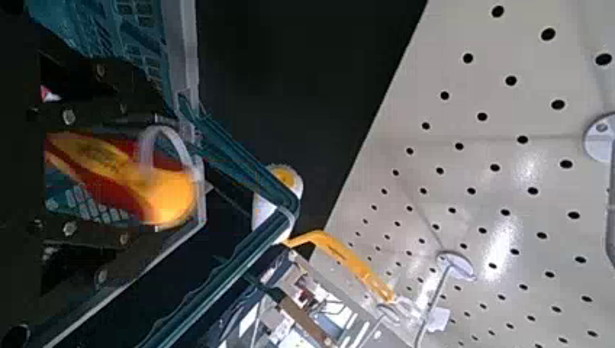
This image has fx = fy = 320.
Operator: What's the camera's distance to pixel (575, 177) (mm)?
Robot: Pixel (575, 177) sits about 199 millimetres away.
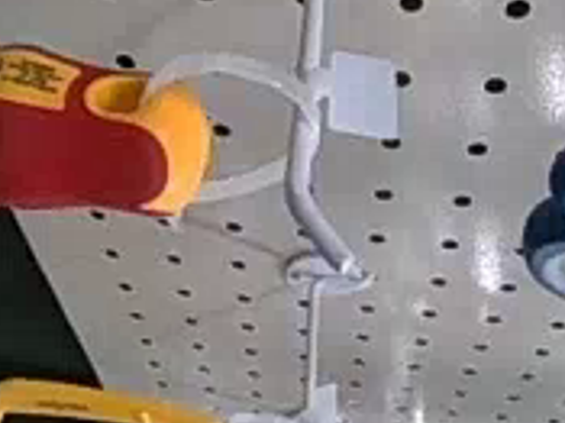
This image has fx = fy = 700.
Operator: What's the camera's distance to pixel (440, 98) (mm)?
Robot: Pixel (440, 98) sits about 218 millimetres away.
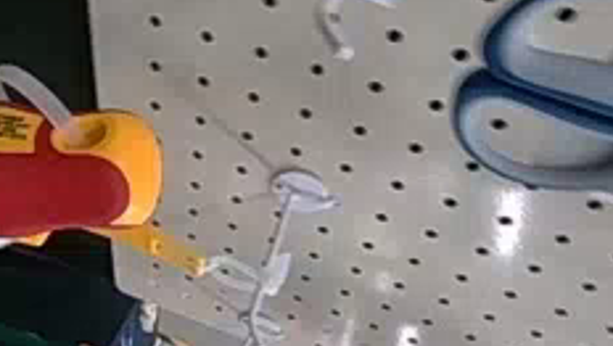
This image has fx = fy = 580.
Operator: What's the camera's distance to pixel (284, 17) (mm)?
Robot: Pixel (284, 17) sits about 267 millimetres away.
